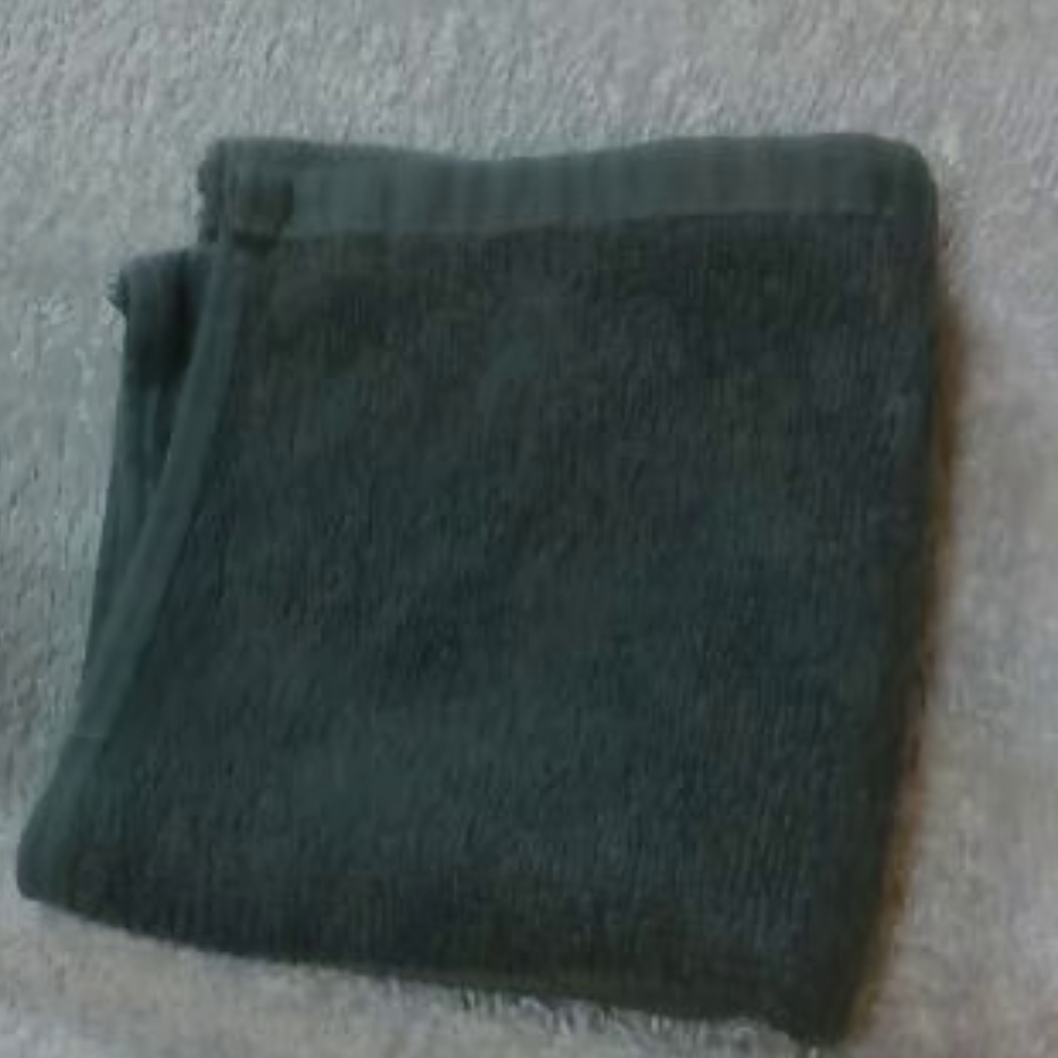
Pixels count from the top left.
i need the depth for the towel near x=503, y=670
35.9 cm.
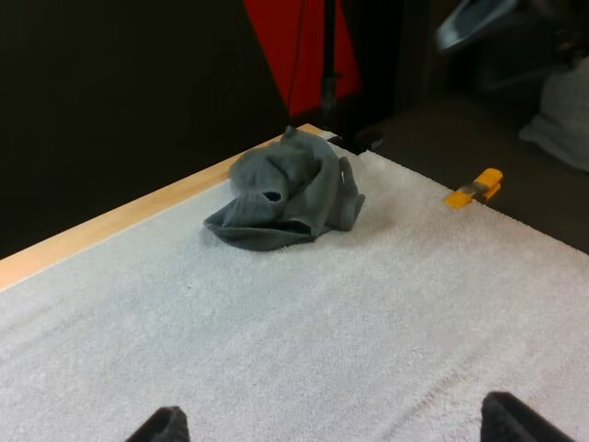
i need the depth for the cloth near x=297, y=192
68.7 cm.
